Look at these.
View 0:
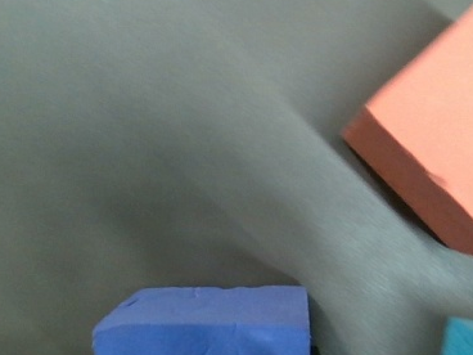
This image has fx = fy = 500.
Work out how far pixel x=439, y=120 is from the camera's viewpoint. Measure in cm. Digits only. 12.7
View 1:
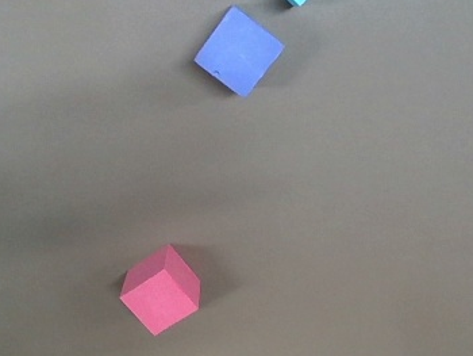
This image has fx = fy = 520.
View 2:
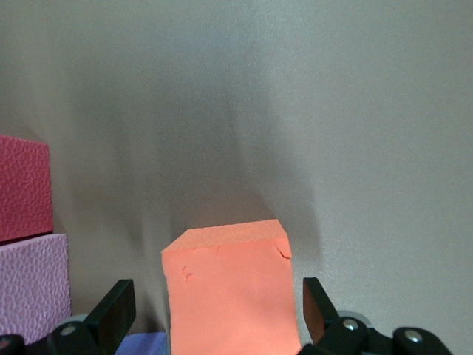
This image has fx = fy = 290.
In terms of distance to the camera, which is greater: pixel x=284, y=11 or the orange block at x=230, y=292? pixel x=284, y=11
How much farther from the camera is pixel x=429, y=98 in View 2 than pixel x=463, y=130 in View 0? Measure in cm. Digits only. 5.8
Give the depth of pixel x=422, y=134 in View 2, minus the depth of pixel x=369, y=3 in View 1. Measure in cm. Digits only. -32.9
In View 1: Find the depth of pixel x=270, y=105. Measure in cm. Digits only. 54.4
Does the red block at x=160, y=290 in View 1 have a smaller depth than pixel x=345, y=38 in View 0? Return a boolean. false
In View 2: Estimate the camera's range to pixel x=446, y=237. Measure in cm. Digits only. 18.1
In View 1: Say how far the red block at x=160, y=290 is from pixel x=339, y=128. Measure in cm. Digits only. 25.3
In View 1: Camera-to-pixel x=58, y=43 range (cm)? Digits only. 52.5
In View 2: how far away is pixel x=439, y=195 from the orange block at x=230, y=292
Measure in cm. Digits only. 15.1
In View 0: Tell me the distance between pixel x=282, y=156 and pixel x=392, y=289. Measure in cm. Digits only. 6.3
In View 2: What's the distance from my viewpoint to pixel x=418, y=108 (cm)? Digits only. 18.4
